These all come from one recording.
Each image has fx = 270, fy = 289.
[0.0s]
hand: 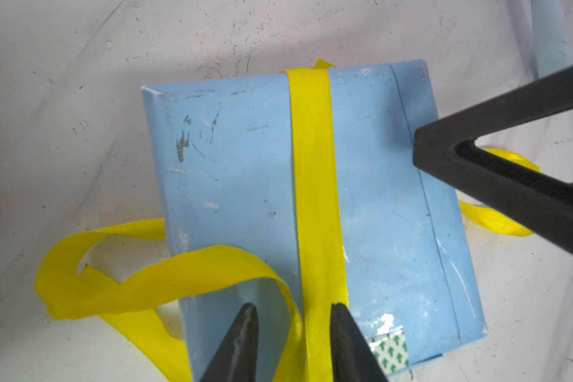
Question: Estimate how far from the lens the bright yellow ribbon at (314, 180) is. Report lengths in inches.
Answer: about 4.5 inches

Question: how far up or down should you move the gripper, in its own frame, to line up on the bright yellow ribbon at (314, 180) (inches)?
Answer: 1.2 inches up

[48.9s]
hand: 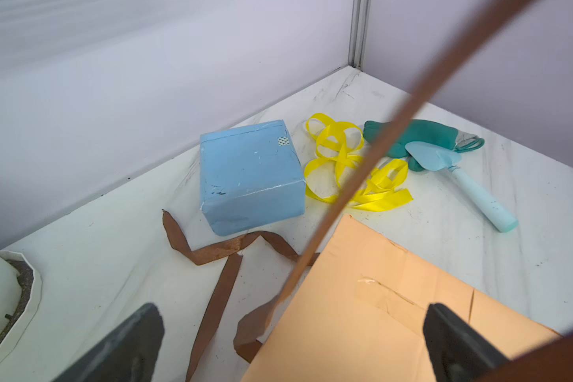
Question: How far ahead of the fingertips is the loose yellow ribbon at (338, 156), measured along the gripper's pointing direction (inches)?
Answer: about 14.5 inches

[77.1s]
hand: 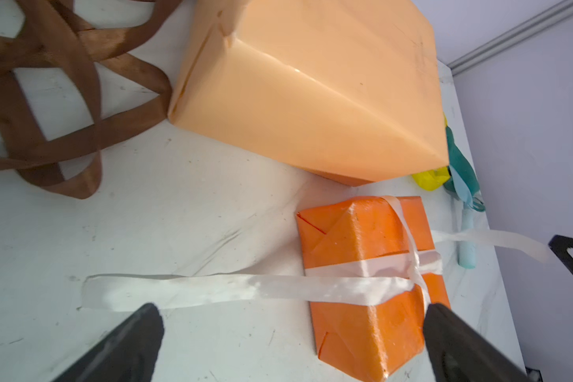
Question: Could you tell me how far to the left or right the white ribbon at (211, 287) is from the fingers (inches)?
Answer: 2.8 inches left

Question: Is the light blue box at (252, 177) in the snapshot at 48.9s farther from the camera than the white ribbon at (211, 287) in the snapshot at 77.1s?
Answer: yes

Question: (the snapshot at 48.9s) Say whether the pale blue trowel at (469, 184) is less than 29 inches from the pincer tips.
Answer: yes

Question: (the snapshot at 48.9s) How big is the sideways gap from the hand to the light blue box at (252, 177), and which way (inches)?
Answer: 2.3 inches left

